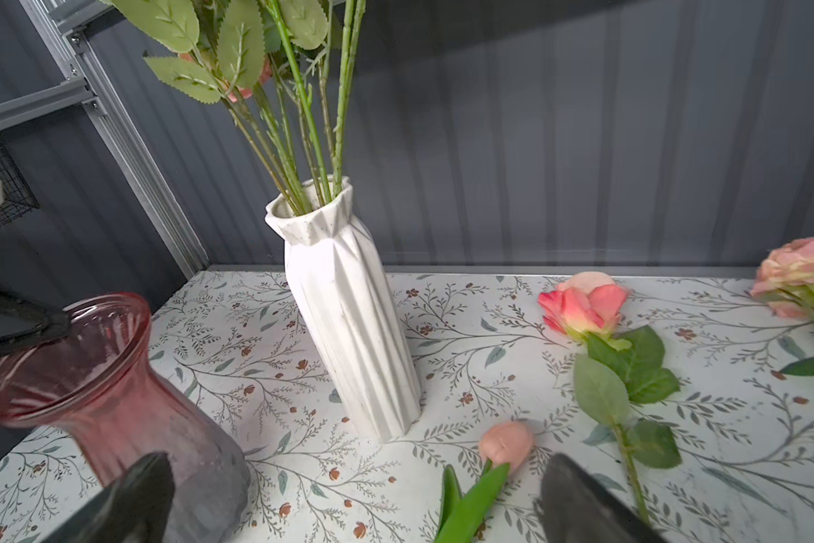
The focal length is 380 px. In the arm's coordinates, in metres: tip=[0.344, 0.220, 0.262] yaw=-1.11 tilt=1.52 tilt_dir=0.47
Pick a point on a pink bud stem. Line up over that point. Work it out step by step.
Pink bud stem: at (506, 444)
Where the gripper would land: below the picture
Error right in the picture: about 0.071 m
Error up in the picture: about 0.141 m
Picture right, in the arm's axes = (cos(yaw), sin(yaw)) = (cos(-1.11), sin(-1.11)) = (0.445, -0.896)
Picture up, in the arm's axes = (-sin(yaw), cos(yaw)) = (0.896, 0.445)
Move = error right * picture right + error up * picture up = 0.071 * (0.445, -0.896) + 0.141 * (0.896, 0.445) = (0.158, -0.001) m
Target = tip + move = (0.344, 0.220) + (0.158, -0.001) = (0.502, 0.219) m
Length of the move = sqrt(0.158^2 + (-0.001)^2) = 0.158 m
Already lined up (within 0.02 m)? 0.158 >= 0.02, so no
